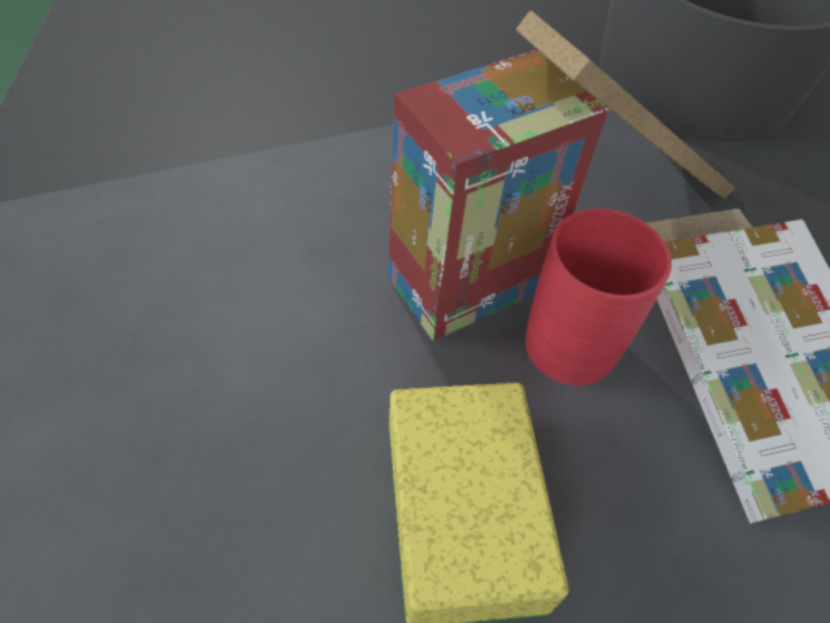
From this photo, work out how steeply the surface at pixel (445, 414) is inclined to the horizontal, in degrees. ~0°.
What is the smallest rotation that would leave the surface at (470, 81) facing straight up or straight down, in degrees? ~0°.
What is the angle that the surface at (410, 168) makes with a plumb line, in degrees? ~0°.
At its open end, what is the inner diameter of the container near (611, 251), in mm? ~52 millimetres.
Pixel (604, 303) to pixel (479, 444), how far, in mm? ~84 millimetres.
